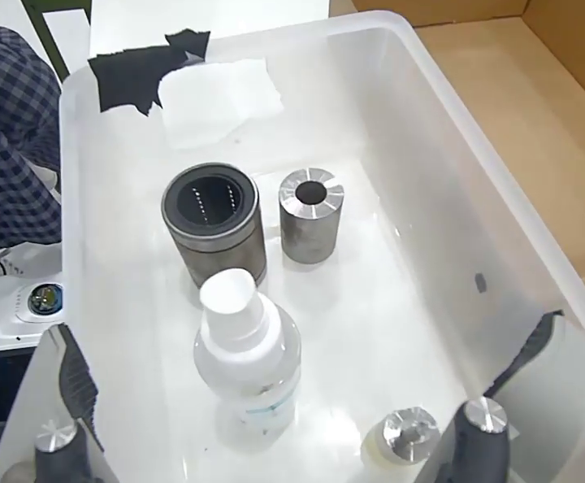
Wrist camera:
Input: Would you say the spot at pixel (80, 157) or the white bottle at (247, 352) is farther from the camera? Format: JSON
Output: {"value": "spot at pixel (80, 157)"}
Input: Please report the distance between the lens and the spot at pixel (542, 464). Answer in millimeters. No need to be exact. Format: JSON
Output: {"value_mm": 75}
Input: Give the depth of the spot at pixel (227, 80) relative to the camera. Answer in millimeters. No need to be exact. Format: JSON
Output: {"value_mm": 242}
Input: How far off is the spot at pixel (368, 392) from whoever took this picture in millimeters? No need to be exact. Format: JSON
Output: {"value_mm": 214}
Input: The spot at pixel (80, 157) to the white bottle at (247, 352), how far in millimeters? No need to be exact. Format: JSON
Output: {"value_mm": 135}
